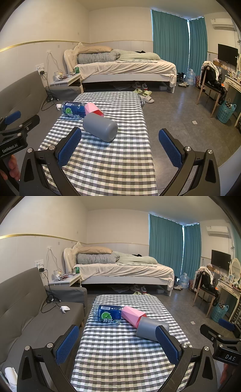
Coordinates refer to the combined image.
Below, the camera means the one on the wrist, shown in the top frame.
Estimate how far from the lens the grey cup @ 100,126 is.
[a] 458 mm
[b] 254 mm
[b]

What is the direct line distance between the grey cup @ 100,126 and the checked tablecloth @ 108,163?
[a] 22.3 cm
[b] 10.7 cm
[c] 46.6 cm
[b]

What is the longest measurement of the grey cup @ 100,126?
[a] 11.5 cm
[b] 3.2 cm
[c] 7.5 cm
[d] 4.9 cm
[a]

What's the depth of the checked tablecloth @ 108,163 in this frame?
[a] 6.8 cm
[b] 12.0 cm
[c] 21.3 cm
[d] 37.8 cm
[c]

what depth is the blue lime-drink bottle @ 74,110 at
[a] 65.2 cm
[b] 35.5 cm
[b]

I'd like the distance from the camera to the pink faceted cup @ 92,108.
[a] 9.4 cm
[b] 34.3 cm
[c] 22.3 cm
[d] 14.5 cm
[b]

